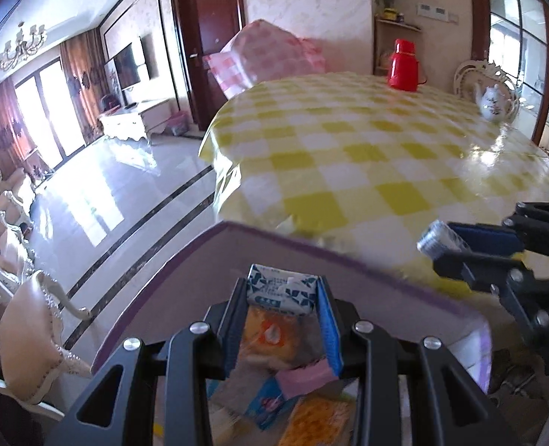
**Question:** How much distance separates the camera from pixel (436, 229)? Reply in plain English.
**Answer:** Maybe 104 mm.

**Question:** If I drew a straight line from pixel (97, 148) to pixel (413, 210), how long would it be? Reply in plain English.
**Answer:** About 4623 mm.

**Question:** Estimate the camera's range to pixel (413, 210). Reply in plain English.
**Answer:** I'd estimate 227 mm.

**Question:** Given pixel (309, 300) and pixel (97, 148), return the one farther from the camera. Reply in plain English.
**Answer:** It's pixel (97, 148).

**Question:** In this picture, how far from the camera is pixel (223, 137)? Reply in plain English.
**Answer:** Depth: 410 mm.

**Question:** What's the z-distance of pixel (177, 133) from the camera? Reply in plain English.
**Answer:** 2655 mm, roughly.

